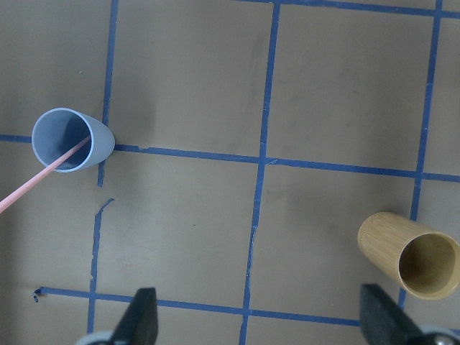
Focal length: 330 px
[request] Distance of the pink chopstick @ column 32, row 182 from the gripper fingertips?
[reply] 33 centimetres.
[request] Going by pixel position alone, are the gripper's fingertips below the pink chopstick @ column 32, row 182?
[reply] Yes.
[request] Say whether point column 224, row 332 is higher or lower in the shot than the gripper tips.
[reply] Lower.
